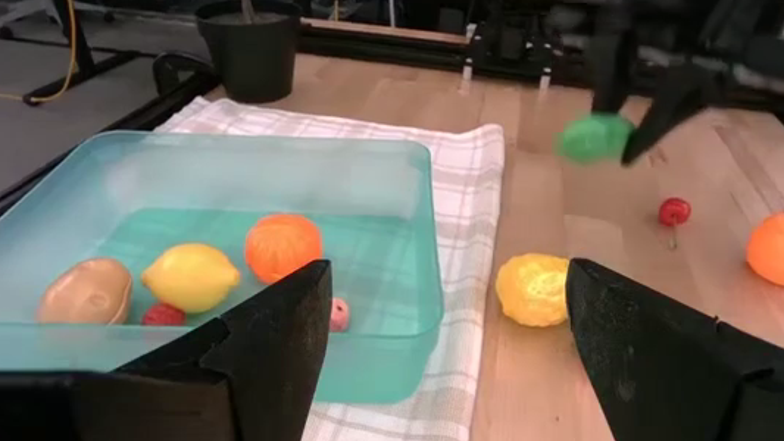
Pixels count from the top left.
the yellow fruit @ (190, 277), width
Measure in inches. approx. 1.7 in
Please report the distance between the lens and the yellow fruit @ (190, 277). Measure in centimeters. approx. 28.2 cm
